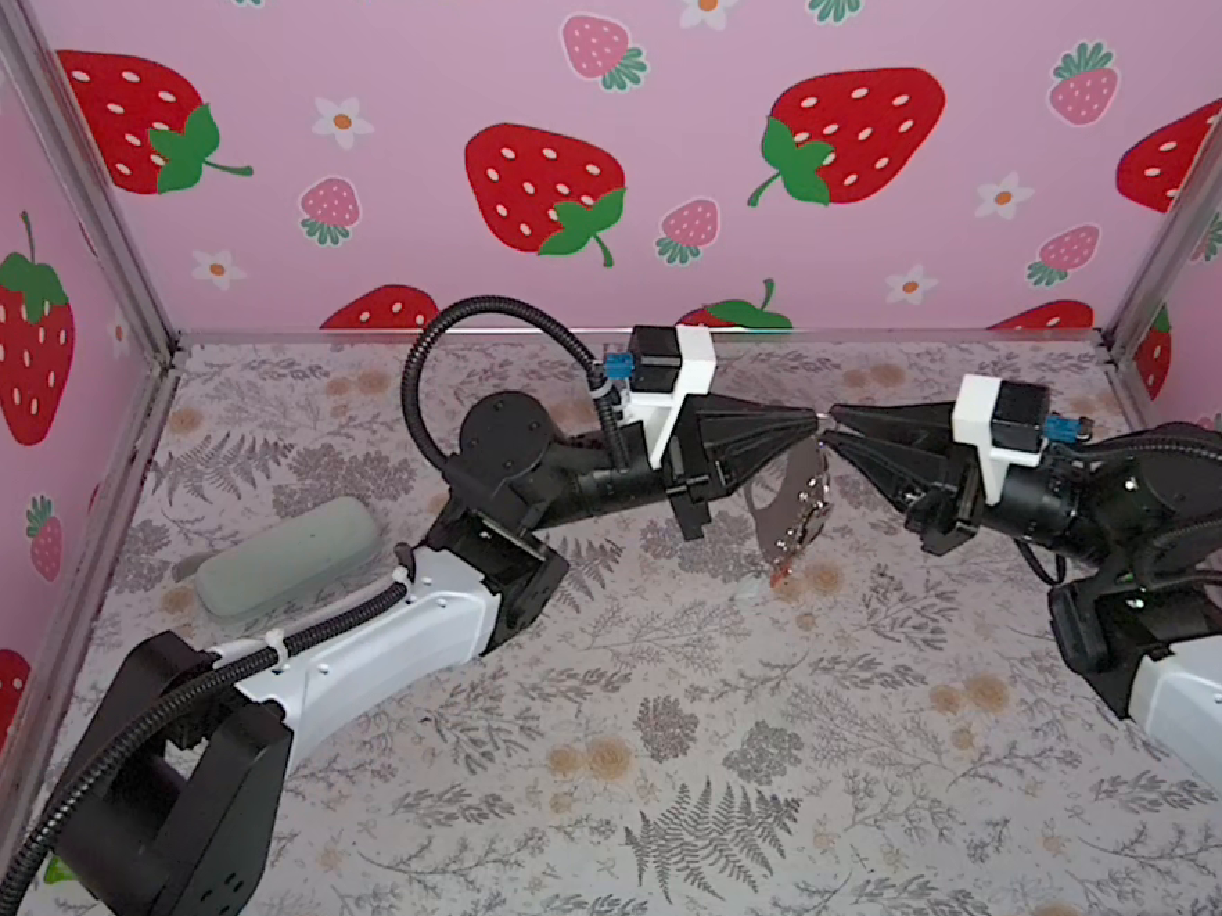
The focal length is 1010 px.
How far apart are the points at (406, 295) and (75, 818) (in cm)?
84.5
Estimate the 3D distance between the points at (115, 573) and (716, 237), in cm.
74.8
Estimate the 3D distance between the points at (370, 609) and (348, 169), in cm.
67.5
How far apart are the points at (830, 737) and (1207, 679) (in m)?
0.42
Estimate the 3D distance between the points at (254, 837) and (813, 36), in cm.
84.9
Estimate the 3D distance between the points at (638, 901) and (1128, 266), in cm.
92.3
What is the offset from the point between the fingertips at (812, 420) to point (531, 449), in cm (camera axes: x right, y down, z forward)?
-17.9, 1.8, -6.9
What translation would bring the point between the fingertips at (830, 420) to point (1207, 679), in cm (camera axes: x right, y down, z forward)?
17.7, 14.2, -11.5
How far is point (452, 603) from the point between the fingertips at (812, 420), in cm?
25.8
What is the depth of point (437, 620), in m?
0.58
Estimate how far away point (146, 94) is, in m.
1.02
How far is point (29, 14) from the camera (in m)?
0.95
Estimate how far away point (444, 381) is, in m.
1.20
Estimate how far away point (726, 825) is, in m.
0.87
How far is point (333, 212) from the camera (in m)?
1.15
